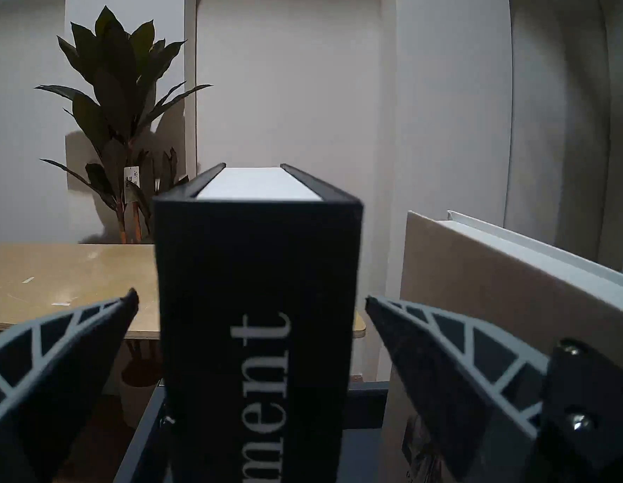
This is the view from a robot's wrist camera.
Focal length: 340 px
Please determine how far apart the spot at (37, 241) and the spot at (139, 456) are. [feet]
Answer:
Approximately 5.5 feet.
Please determine how far apart the spot at (586, 46) and the spot at (69, 208) are. [feet]
Answer:
Approximately 8.6 feet.
Please determine how far apart the spot at (560, 242) and the spot at (515, 87) are. [feet]
Answer:
Approximately 2.7 feet.
In this picture, how far from the camera is the spot at (515, 87) (feet)?
Answer:
Approximately 5.1 feet.
Estimate depth: the spot at (560, 242). [feet]
Answer:
Approximately 5.8 feet.
